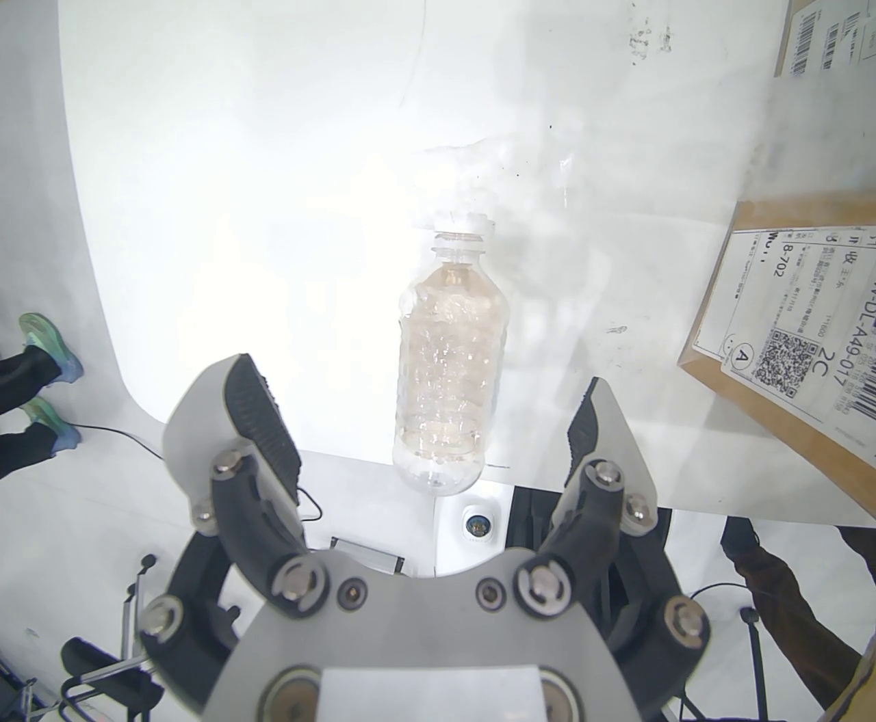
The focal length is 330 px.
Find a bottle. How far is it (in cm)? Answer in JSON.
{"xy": [454, 314], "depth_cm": 18.1}
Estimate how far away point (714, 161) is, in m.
0.18
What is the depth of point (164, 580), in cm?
149.2
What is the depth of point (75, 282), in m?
1.00
